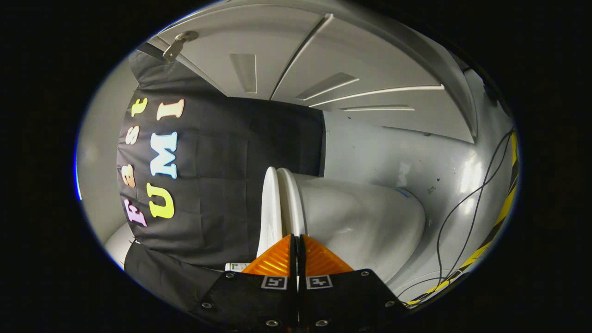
Question: I'd like the distance from the camera to the black cloth wall located at (218,185).
Answer: 89.1 centimeters

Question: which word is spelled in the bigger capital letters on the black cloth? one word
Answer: UMI

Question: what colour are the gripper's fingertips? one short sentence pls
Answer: The gripper's fingertips are orange.

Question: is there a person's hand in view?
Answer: No, no hand visible.

